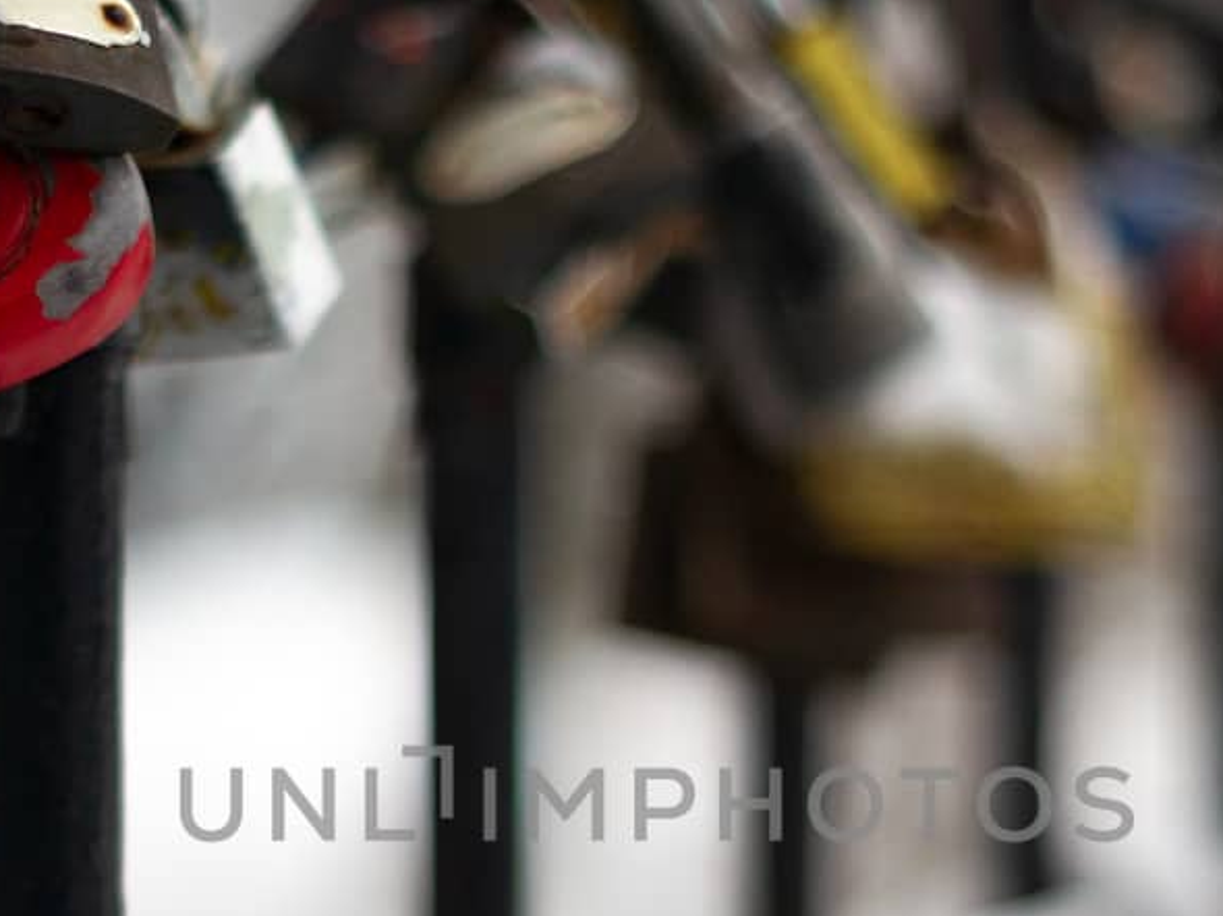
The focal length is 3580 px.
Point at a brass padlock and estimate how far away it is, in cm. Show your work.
Pixel: (1000, 394)
Edge pixels: (923, 562), (1083, 191)
Apparent size = sqrt((1083 - 923)**2 + (562 - 191)**2) = 404 px
True size ~ 7.6 cm
Depth = focal length * true size / apparent size = 3580 * 7.6 / 404 = 67.3 cm
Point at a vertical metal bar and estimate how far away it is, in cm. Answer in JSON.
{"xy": [46, 788], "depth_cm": 49.2}
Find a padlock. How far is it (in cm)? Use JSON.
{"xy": [768, 195], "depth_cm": 59.4}
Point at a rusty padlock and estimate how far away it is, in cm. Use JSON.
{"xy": [226, 202], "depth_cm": 47.7}
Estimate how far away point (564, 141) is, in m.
0.53
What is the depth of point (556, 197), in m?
0.54
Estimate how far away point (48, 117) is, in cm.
42.8
